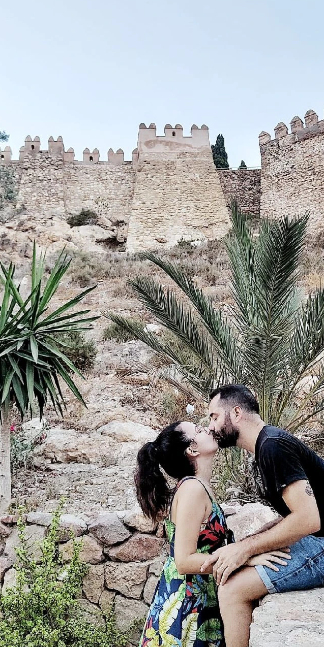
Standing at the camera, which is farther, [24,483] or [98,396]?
[98,396]

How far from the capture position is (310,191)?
67.1ft

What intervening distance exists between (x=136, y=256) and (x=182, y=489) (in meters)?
16.6

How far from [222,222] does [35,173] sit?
28.2 ft

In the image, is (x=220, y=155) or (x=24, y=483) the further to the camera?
(x=220, y=155)

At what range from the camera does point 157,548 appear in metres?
3.73

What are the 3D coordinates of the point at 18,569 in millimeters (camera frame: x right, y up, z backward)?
(-925, -1579, -3327)

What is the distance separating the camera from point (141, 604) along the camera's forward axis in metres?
3.63

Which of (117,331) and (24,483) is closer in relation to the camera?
(24,483)

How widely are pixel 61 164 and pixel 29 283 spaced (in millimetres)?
11107

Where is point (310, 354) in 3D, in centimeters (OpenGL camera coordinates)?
(129, -27, -460)

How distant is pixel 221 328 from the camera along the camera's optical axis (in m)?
4.89

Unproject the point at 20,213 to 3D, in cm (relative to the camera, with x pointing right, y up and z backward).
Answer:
(-610, 475, -2281)

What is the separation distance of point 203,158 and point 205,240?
411 centimetres

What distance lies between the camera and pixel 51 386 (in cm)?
466

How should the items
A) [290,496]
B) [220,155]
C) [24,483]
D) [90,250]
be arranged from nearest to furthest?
[290,496], [24,483], [90,250], [220,155]

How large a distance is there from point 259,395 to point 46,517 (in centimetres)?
203

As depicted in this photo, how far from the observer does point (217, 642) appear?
7.52ft

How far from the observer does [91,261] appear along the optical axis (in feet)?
54.4

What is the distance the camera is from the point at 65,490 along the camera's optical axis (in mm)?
5030

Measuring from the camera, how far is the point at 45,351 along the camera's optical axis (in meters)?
4.71

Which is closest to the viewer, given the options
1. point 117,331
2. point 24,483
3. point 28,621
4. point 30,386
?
point 28,621

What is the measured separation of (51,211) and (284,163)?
10028mm
